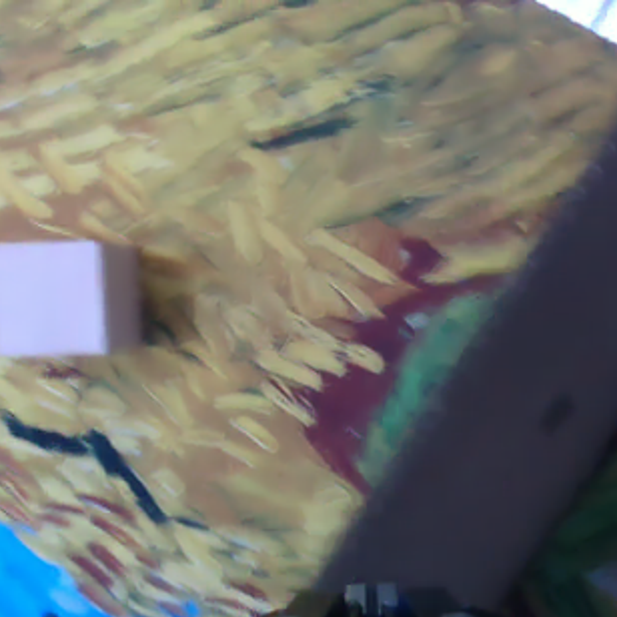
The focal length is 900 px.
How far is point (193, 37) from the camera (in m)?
0.52
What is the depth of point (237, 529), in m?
0.54
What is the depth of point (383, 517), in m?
0.30
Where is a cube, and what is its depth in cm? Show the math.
Position in the image: (65, 281)
Opposite edges: (65, 241), (65, 355)
Size in pixels = 355 - 241 = 114 px
Actual size ~ 6.0 cm
Distance = focal length * actual size / size in pixels = 900 * 6.0 / 114 = 47.4 cm
